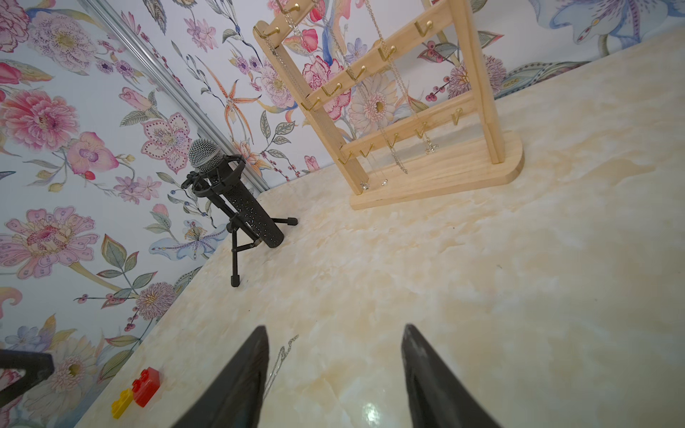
If you measured straight from the spot at 445,177 to the spot at 453,347 with a ruler, what would you get? (Unit: inches) No need to be exact.
8

Can you tell me which is farther away, the spot at 591,148 or the spot at 560,399?
spot at 591,148

Now find how far the spot at 560,399 is from the spot at 409,363. (Unit: inches) No need to be exact.
5

Distance of the spot at 115,133 from camera < 10in? (yes/no)
no

